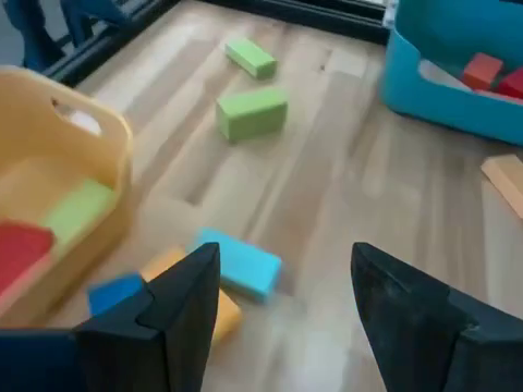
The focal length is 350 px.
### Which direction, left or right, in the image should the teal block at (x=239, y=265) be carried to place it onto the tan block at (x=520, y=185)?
right

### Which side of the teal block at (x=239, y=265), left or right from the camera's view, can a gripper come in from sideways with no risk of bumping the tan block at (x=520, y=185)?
left

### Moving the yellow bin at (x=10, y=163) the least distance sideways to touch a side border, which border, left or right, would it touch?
left

